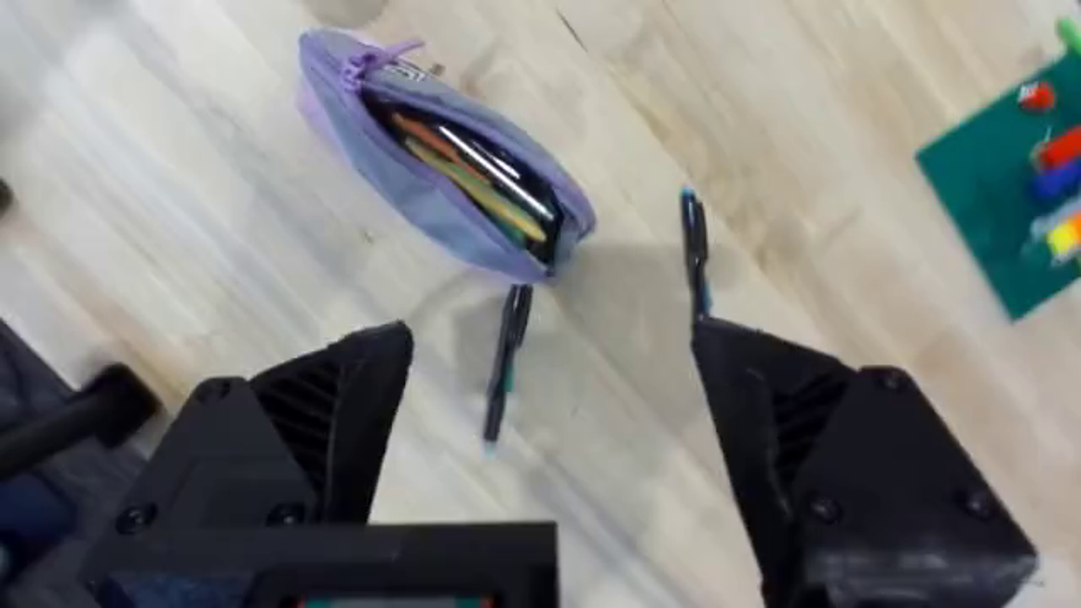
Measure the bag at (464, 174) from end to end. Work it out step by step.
True size ≈ 20.9 cm
Edge pixels: (301, 37), (566, 260)
Apparent size = sqrt((566 - 301)^2 + (260 - 37)^2) = 346 px
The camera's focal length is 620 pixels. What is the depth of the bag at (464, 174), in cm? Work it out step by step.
Depth = focal length * true size / apparent size = 620 * 20.9 / 346 = 37.5 cm
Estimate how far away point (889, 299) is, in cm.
48.2
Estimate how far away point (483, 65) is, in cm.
44.5
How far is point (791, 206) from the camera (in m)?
0.469
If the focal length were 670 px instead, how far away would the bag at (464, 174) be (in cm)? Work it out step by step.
Depth = focal length * true size / apparent size = 670 * 20.9 / 346 = 40.5 cm
